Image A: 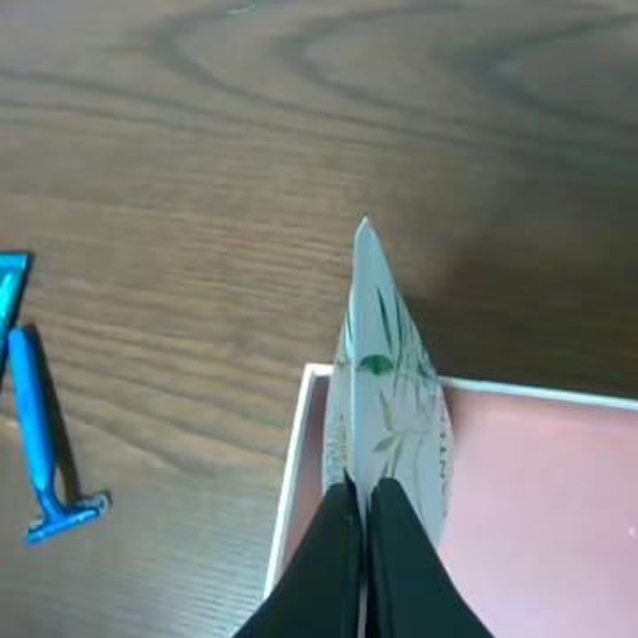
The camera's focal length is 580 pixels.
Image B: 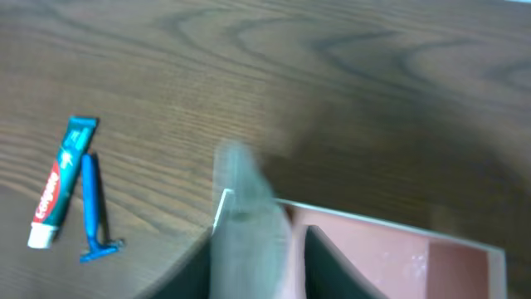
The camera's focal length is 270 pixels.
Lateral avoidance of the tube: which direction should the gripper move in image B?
Right

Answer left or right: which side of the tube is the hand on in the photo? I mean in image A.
Right

